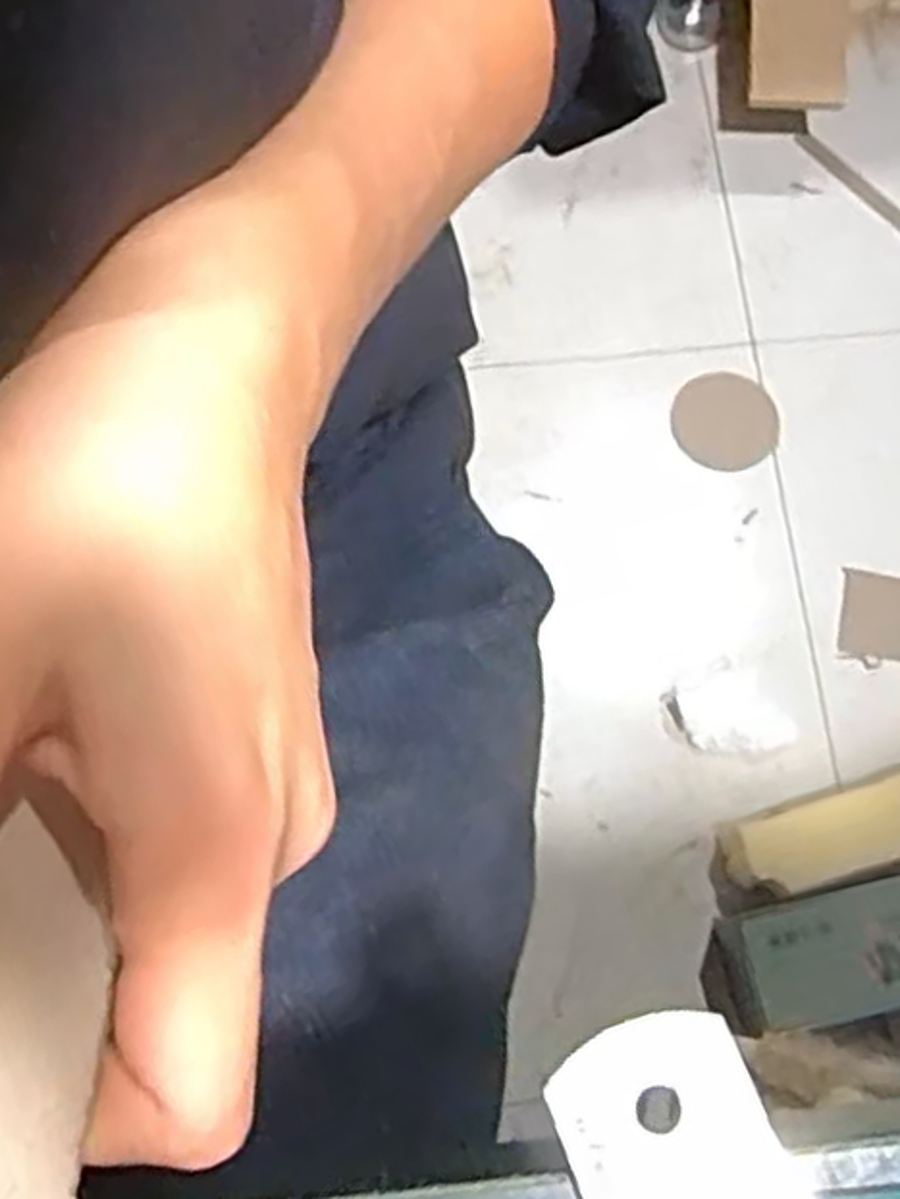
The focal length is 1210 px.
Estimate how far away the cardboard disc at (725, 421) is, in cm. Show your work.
Endpoints: (669, 421), (780, 421)
Real size ≈ 9.7 cm
Apparent size = 780 - 669 = 111 px
Depth = focal length * real size / apparent size = 1210 * 9.7 / 111 = 105.7 cm
